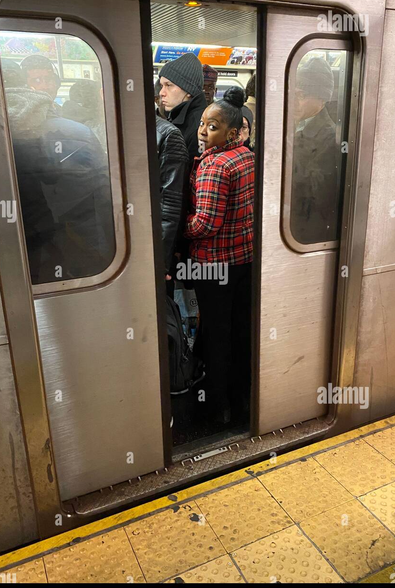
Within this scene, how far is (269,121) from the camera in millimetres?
2317

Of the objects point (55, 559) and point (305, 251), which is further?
point (305, 251)

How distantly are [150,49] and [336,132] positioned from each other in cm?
109

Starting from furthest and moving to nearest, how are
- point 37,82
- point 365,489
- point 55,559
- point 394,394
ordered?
point 394,394 > point 365,489 > point 55,559 > point 37,82

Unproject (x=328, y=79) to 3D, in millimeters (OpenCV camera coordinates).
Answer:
(674, -1099, 2418)

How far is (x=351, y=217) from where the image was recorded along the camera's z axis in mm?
2605

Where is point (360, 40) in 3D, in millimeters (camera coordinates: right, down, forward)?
(809, -1258, 2339)

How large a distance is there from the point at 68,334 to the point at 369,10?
2117 millimetres

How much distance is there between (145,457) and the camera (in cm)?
255

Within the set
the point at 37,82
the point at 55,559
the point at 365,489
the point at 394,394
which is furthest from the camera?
the point at 394,394

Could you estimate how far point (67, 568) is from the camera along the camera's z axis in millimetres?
2111

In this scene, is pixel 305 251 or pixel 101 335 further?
pixel 305 251

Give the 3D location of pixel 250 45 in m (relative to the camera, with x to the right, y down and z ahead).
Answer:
(0.50, -2.36, 4.48)

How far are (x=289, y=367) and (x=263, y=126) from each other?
1.39 meters

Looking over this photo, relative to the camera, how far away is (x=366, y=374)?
3007 millimetres

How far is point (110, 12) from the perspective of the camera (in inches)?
73.0

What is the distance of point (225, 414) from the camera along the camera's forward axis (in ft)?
10.3

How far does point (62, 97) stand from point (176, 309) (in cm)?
149

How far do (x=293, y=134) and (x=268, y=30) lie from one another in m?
0.49

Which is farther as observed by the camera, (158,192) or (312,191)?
(312,191)

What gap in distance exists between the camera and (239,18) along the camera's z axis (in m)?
3.06

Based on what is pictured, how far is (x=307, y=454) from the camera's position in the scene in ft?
9.25
